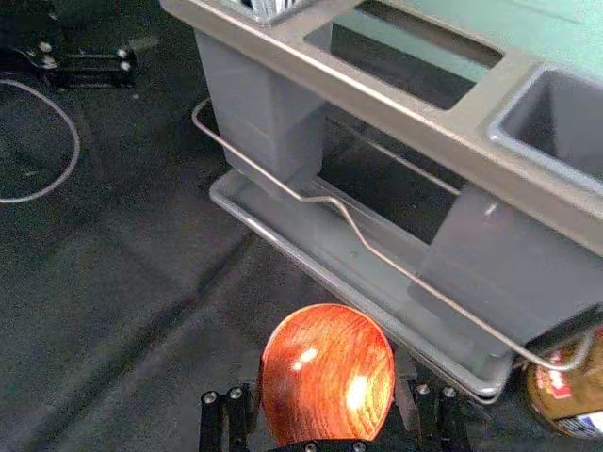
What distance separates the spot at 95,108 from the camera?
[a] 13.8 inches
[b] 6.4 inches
[a]
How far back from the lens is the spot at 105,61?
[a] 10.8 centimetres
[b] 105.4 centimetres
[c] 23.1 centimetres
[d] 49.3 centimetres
[c]
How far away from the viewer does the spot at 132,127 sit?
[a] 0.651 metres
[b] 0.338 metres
[b]
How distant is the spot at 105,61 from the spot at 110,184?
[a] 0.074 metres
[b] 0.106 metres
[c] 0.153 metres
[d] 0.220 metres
[b]
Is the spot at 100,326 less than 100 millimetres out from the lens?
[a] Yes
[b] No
[b]
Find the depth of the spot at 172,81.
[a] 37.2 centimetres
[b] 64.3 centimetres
[a]
